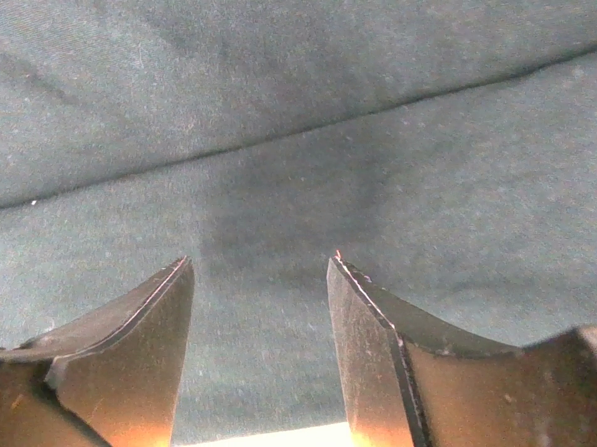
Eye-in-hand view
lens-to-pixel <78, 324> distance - 84 mm
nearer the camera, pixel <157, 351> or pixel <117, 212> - pixel <157, 351>
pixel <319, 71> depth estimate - 145 mm
